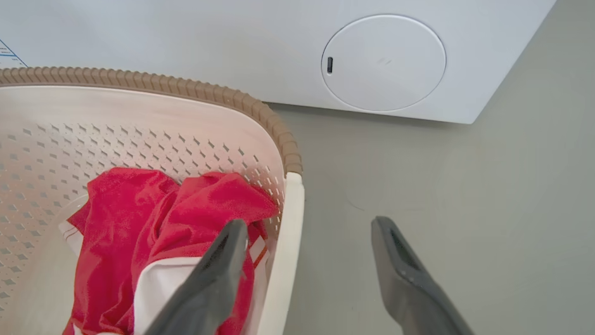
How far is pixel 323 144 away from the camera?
33.1 centimetres

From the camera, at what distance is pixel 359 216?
12.12 inches

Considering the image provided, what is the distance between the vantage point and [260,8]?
20.2 centimetres

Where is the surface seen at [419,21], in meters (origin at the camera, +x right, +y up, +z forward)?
(0.074, 0.088, 0.187)

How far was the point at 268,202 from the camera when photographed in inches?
7.64

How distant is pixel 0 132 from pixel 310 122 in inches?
9.91

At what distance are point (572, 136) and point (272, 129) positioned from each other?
0.36 m

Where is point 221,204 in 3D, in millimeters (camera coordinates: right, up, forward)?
(-46, -23, 188)

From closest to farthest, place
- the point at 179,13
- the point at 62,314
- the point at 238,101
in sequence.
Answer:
the point at 238,101
the point at 179,13
the point at 62,314

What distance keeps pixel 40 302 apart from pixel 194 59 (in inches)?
10.13

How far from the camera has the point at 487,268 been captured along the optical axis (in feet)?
0.91

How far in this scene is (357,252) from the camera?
0.960 feet

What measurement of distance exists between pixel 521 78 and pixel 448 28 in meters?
0.27

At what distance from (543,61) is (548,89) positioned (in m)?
0.04

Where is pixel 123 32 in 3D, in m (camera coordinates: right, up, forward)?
(-0.138, 0.106, 0.246)

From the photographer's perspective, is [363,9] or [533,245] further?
[533,245]

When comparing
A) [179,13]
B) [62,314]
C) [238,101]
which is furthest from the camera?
[62,314]

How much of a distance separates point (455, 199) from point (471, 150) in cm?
6.0

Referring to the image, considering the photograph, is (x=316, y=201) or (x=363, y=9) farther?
(x=316, y=201)

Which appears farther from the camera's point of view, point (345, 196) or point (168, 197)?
point (345, 196)

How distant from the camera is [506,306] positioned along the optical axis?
0.26m

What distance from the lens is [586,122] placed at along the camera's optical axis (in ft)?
1.13

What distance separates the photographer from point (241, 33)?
22.3 cm
